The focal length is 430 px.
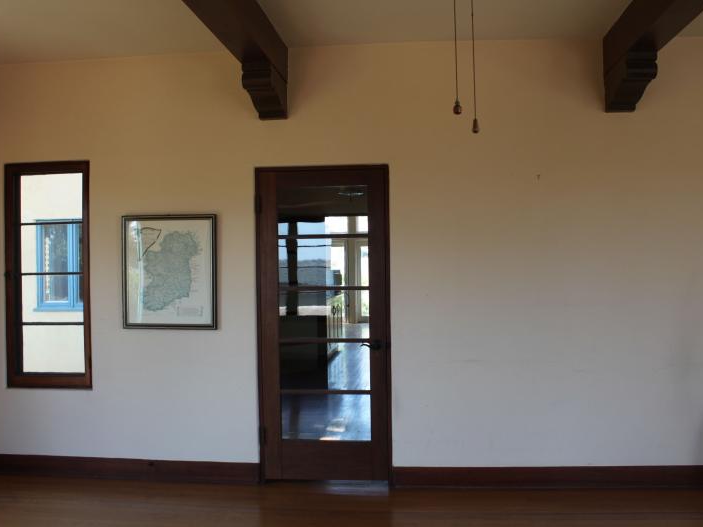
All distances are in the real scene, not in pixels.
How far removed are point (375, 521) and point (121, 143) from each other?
296cm

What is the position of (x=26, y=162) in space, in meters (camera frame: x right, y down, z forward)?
(-2.31, -0.72, 3.13)

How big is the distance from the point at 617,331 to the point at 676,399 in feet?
1.86

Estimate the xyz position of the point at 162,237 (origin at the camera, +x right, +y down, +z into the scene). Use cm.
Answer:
(-129, -18, 297)

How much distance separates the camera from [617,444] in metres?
2.69

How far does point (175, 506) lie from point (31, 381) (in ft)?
4.69

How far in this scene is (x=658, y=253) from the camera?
2.67 m

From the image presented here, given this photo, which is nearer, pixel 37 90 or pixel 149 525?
pixel 149 525

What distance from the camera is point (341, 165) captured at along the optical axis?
9.40 feet

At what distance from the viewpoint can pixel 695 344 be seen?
2.65 meters

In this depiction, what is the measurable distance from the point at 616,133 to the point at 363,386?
7.68 ft

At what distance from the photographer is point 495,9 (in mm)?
2446

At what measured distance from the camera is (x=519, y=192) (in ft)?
9.02

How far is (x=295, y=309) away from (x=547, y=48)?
2.40 meters

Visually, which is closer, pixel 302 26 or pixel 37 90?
pixel 302 26

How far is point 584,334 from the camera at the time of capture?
107 inches

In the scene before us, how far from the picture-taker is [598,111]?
2.71 m

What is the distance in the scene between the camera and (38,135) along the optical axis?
10.2 ft

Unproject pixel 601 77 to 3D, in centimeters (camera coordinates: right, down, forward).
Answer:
(162, -120, 271)

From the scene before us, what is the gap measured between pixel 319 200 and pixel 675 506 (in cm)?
288
